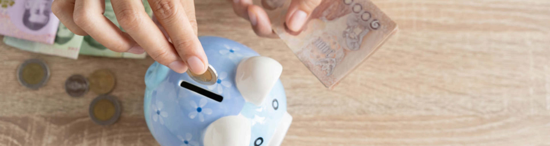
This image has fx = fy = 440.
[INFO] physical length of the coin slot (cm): 3
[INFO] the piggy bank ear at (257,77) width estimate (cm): 3
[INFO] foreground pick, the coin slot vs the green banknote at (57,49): coin slot
